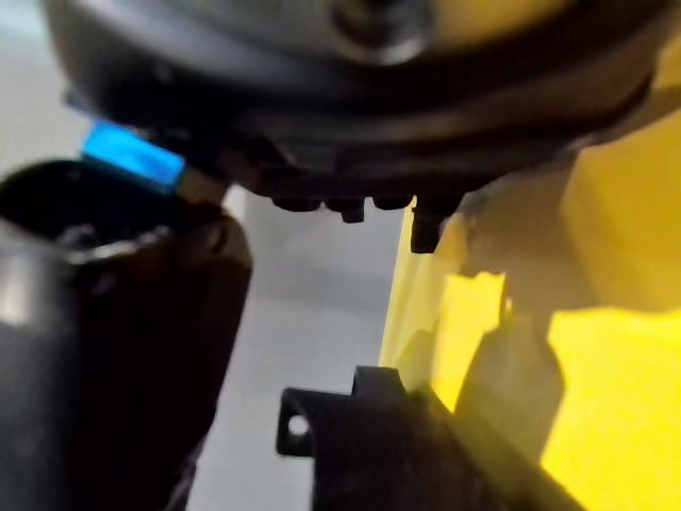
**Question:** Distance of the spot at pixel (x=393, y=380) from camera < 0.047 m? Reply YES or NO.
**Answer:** NO

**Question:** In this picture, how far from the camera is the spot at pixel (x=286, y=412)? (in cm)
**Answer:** About 9.2 cm from the camera.

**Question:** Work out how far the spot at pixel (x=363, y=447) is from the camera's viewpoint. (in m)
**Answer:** The depth is 0.067 m.

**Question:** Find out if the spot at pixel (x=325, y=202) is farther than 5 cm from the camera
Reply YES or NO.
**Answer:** YES

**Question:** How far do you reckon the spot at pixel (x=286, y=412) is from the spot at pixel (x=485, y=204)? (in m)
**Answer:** I'd say 0.086 m.

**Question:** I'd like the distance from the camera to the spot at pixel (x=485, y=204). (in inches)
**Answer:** Maybe 4.0 in.

